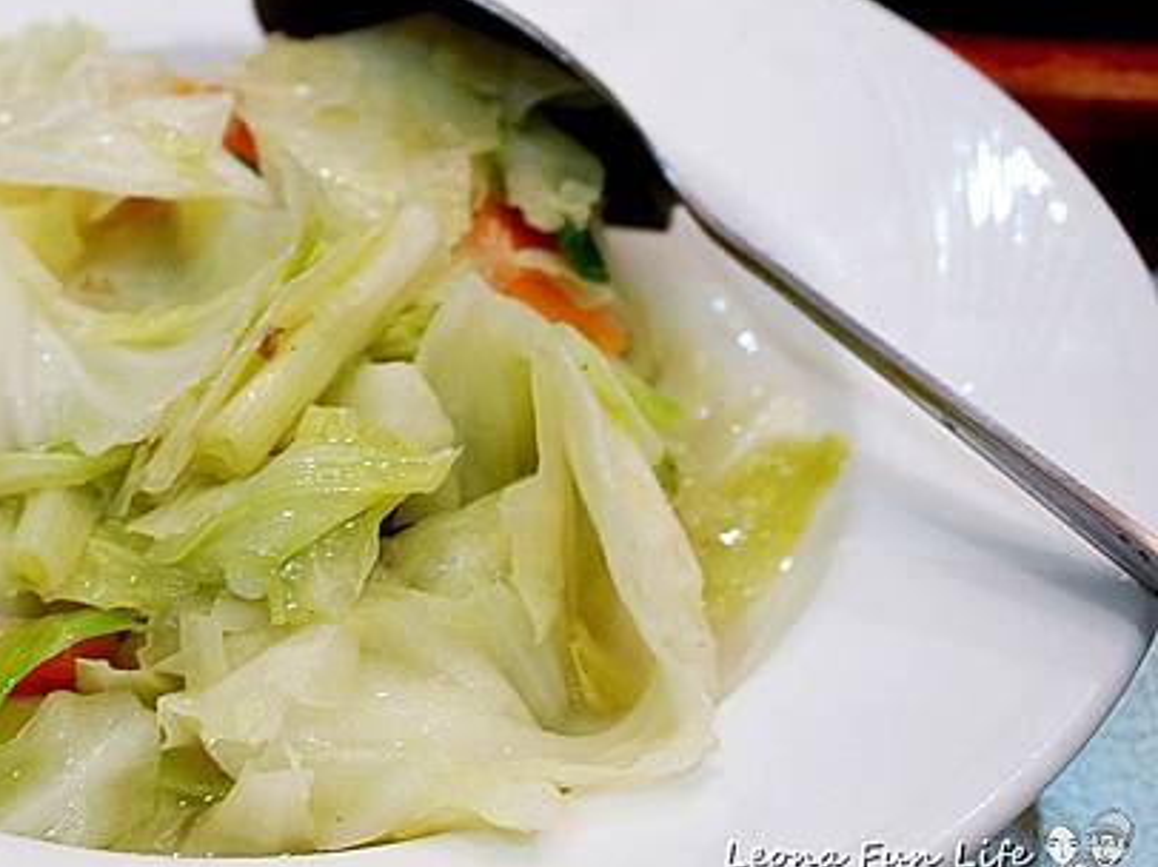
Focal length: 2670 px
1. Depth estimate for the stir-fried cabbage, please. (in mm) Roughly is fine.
339 millimeters, roughly.
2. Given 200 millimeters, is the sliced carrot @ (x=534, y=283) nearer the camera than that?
no
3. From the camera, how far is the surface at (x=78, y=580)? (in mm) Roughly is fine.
I'd say 342 millimeters.
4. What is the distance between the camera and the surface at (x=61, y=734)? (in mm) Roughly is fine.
328 millimeters from the camera.
